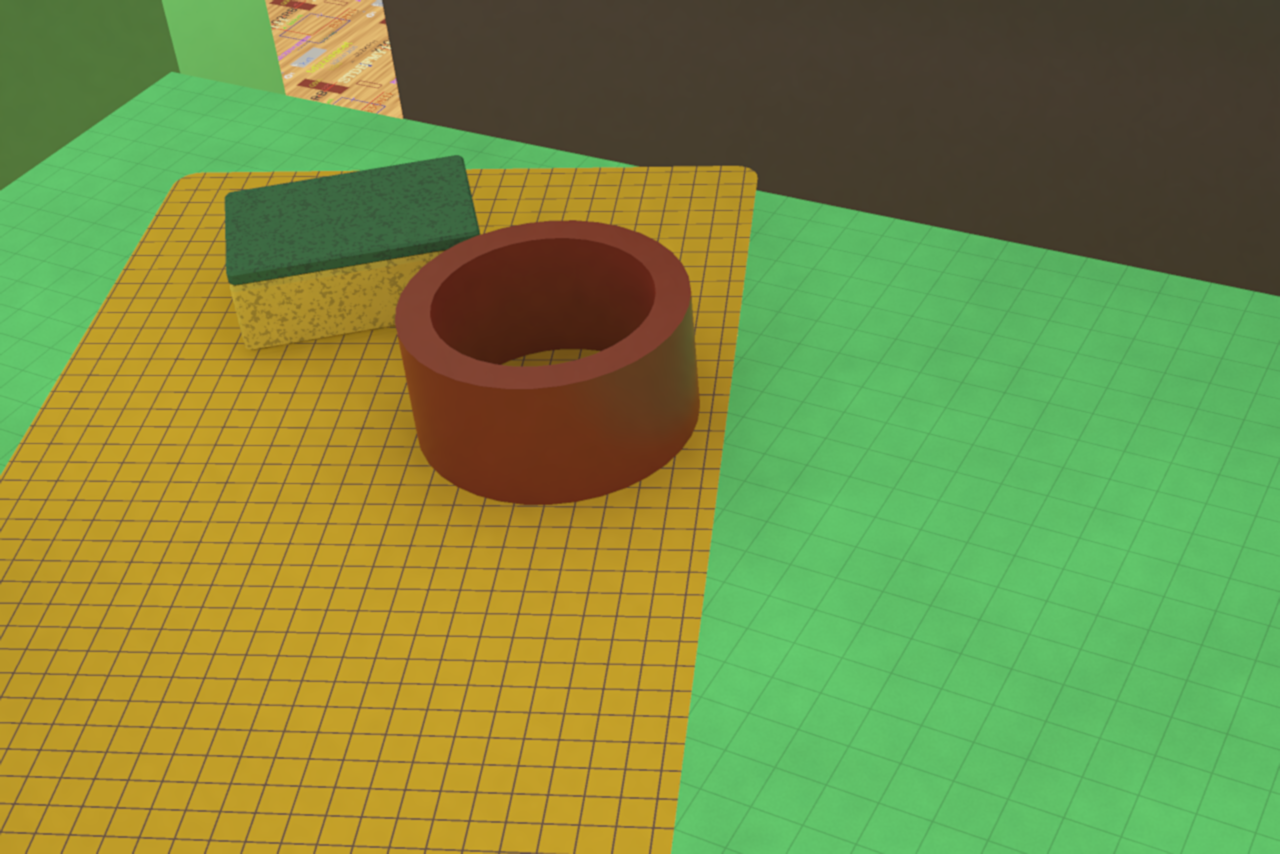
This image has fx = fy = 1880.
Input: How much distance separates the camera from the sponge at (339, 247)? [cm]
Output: 68.8cm.
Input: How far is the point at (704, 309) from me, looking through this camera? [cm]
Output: 70.1cm.
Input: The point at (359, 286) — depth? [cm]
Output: 69.3cm.
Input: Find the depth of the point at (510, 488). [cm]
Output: 61.7cm.
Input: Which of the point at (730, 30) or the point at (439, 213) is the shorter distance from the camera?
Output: The point at (439, 213).
